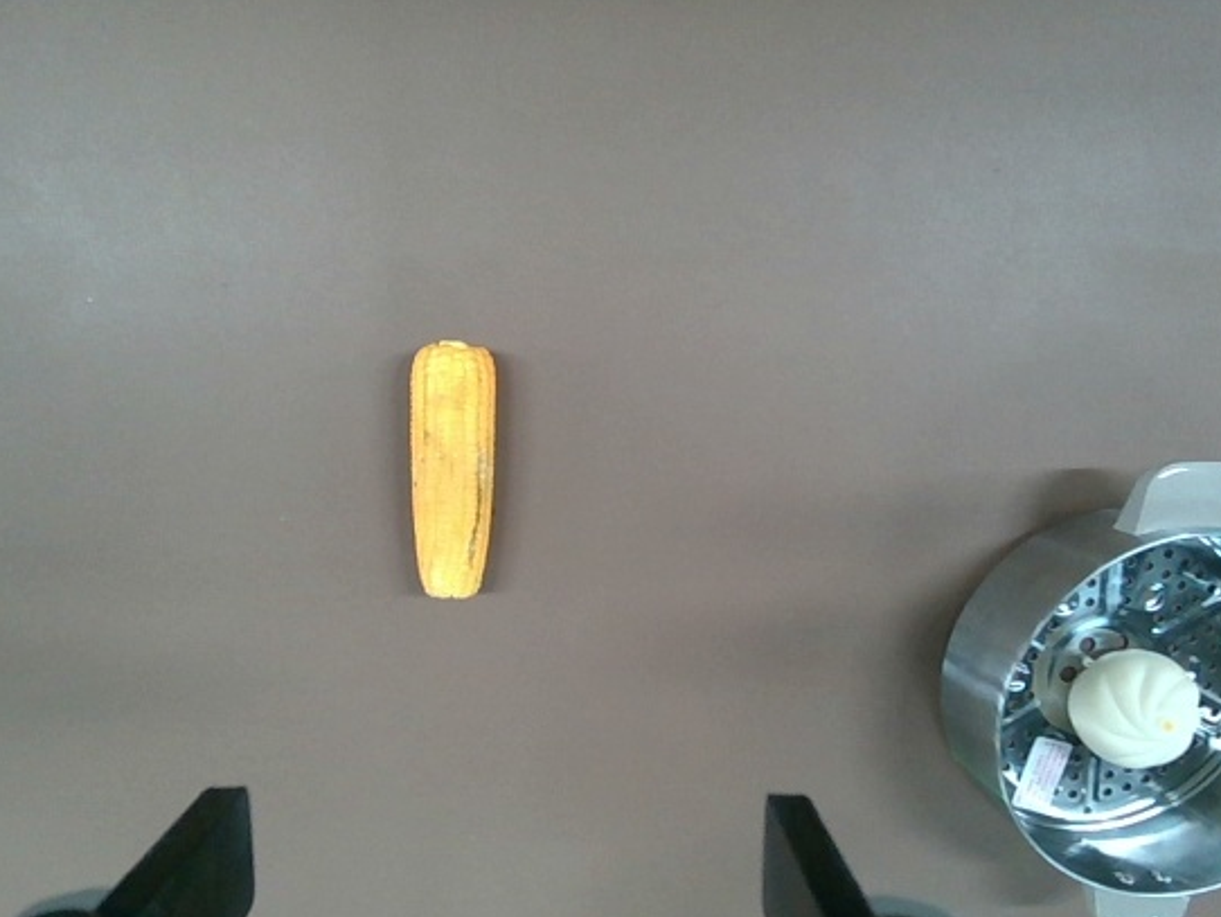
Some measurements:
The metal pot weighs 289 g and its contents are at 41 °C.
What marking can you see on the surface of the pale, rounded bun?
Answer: Swirled pleats
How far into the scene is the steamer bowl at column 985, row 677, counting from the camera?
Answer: Roughly 544 mm.
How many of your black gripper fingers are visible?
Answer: Two of my black gripper fingers are visible.
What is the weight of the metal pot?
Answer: The metal pot weighs 289 g.
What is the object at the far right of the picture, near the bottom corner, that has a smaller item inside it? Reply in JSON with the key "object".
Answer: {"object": "metal steamer pot"}
